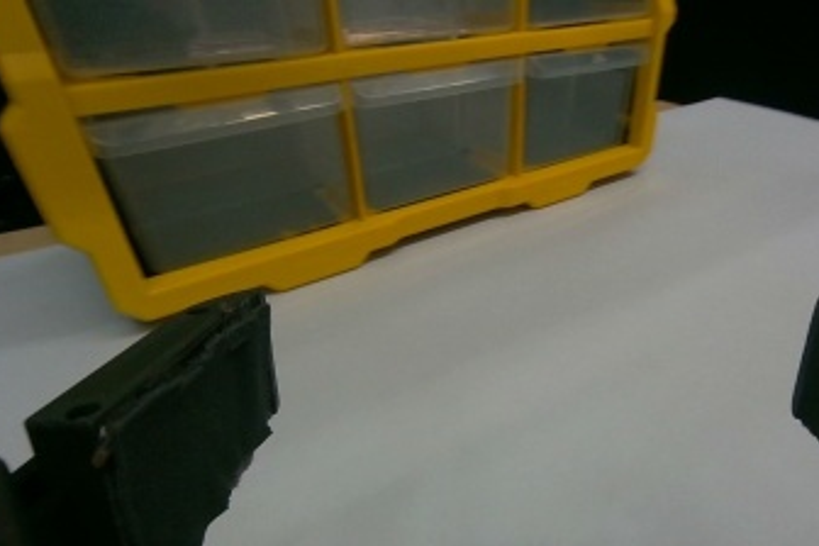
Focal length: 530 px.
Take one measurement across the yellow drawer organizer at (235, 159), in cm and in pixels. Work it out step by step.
Physical size ≈ 39.2 cm
Edges: (15, 159), (642, 159)
Size in pixels = 642 - 15 = 627 px
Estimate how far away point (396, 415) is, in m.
0.226
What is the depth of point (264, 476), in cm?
20.0
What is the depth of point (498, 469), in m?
0.203
